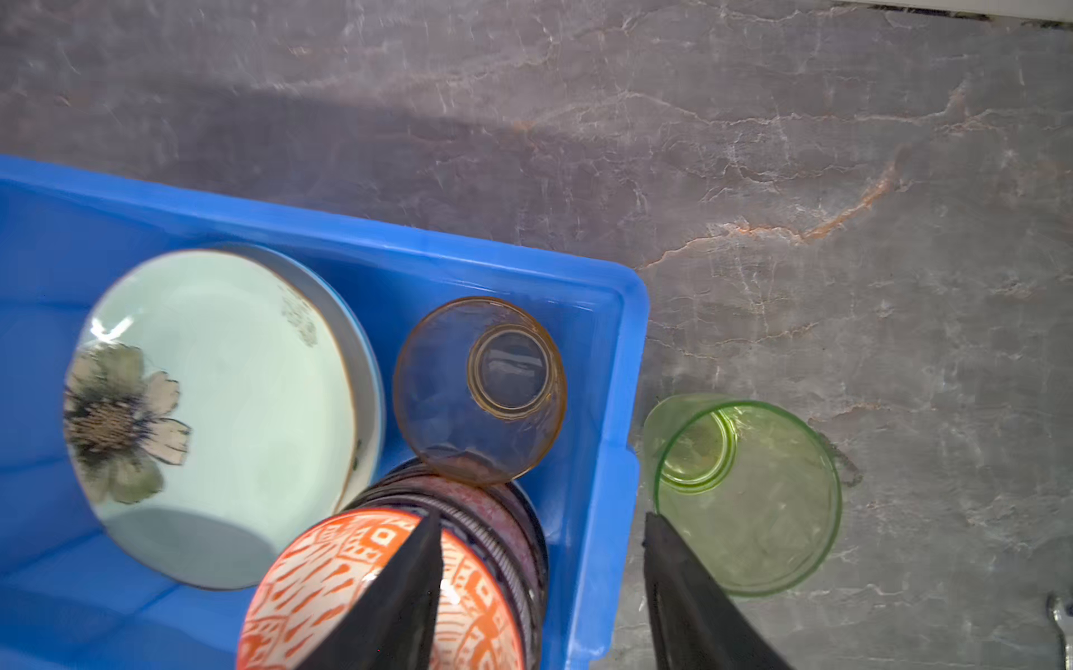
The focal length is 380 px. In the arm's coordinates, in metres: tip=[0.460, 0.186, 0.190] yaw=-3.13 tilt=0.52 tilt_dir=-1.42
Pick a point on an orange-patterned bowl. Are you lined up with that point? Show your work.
Orange-patterned bowl: at (333, 561)
Going straight down, the gripper lands at: (552, 451)
Error right in the picture: about -0.087 m
Error up in the picture: about -0.037 m
Picture right, in the arm's axes = (cos(yaw), sin(yaw)) = (cos(-3.13), sin(-3.13)) = (-1.000, -0.012)
Picture up, in the arm's axes = (-sin(yaw), cos(yaw)) = (0.012, -1.000)
Move = error right * picture right + error up * picture up = -0.087 * (-1.000, -0.012) + (-0.037) * (0.012, -1.000) = (0.087, 0.038) m
New position = tip + move = (0.460, 0.186) + (0.087, 0.038) = (0.547, 0.224) m
Distance to move = sqrt(0.087^2 + 0.038^2) = 0.095 m
Lined up (within 0.02 m)? 0.095 >= 0.02, so no
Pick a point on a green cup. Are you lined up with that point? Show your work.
Green cup: at (739, 468)
Going straight down, the gripper lands at: (552, 451)
Error right in the picture: about 0.125 m
Error up in the picture: about -0.036 m
Picture right, in the arm's axes = (cos(yaw), sin(yaw)) = (cos(-3.13), sin(-3.13)) = (-1.000, -0.012)
Picture up, in the arm's axes = (-sin(yaw), cos(yaw)) = (0.012, -1.000)
Move = error right * picture right + error up * picture up = 0.125 * (-1.000, -0.012) + (-0.036) * (0.012, -1.000) = (-0.125, 0.034) m
New position = tip + move = (0.460, 0.186) + (-0.125, 0.034) = (0.335, 0.220) m
Distance to move = sqrt((-0.125)^2 + 0.034^2) = 0.130 m
Lined up (within 0.02 m)? 0.130 >= 0.02, so no
